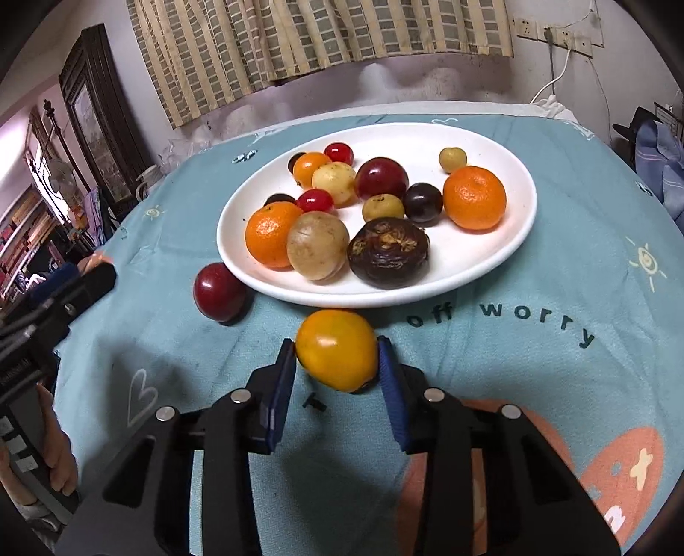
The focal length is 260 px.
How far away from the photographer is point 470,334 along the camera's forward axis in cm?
12.3

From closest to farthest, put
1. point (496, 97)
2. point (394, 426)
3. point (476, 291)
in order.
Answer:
point (394, 426) → point (476, 291) → point (496, 97)

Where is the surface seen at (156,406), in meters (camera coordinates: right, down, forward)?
(-0.128, 0.089, 0.136)

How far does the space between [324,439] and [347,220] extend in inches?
6.10

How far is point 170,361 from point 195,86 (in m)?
1.196

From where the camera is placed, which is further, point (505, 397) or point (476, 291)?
point (476, 291)

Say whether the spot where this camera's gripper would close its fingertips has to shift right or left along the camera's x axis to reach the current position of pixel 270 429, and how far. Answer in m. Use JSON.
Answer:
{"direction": "left", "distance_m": 0.022}

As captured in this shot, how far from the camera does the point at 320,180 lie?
0.200 meters

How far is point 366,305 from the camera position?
11.4cm

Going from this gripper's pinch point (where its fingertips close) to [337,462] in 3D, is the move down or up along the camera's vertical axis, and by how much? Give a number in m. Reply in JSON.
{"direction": "down", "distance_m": 0.045}

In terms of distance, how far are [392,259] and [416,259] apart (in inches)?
0.49

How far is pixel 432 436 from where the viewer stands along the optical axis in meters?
0.063

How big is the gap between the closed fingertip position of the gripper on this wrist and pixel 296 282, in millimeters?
58

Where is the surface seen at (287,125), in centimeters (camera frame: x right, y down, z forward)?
(-10.9, -32.8, 48.6)

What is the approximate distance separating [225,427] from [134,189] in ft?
5.519

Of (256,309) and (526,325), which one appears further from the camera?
(256,309)

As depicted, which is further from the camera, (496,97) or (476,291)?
(496,97)

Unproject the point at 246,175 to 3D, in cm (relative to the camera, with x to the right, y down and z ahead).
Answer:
(-13.2, -14.8, 33.8)

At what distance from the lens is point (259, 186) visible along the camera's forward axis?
25.1cm

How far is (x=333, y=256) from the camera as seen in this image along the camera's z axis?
14.5 centimetres

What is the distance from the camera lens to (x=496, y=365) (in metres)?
0.106

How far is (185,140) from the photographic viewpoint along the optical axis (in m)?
1.043

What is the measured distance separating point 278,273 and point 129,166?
5.142 feet

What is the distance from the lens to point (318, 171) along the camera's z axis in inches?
7.96

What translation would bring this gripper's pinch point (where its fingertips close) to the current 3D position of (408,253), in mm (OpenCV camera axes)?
(35, -50, 2)

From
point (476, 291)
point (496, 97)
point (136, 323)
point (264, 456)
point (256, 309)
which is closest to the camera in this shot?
point (264, 456)

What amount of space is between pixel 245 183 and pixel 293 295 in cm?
17.5
